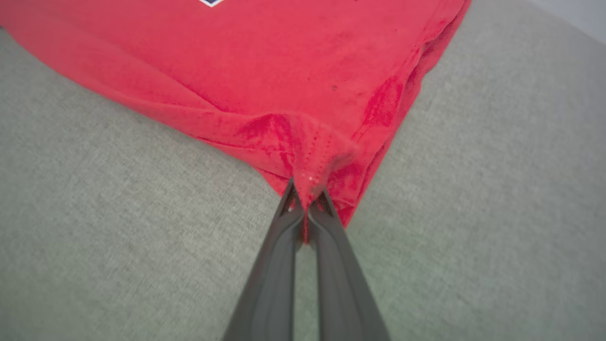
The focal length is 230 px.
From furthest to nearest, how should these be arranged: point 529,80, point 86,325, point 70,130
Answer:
point 529,80
point 70,130
point 86,325

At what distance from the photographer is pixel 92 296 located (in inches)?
4.39

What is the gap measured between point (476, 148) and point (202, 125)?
0.166m

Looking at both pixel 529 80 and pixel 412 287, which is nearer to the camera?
pixel 412 287

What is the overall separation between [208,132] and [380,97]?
0.340 feet

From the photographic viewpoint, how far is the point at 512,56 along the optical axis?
17.9 centimetres

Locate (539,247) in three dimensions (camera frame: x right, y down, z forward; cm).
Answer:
(13.8, 4.7, 12.8)

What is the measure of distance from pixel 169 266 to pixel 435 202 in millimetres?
146

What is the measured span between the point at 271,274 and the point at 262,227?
0.062 m

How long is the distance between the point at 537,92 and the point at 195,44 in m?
0.249

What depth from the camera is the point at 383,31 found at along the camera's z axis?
0.160m

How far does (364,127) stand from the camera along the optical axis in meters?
0.138

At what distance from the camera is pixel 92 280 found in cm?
11.3

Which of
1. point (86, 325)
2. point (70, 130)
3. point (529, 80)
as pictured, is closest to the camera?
point (86, 325)

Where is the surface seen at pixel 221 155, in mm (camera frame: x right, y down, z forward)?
(-45, -7, 131)

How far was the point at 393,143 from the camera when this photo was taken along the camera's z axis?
140 mm

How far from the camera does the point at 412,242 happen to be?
124 millimetres

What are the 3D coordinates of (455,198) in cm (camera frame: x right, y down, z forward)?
(8.9, 1.8, 13.3)

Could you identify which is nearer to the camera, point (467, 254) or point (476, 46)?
point (467, 254)

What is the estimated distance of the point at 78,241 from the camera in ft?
0.387

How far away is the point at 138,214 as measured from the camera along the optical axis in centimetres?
12.2

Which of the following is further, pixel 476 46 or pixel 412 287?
pixel 476 46

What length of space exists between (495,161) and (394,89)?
0.257 feet
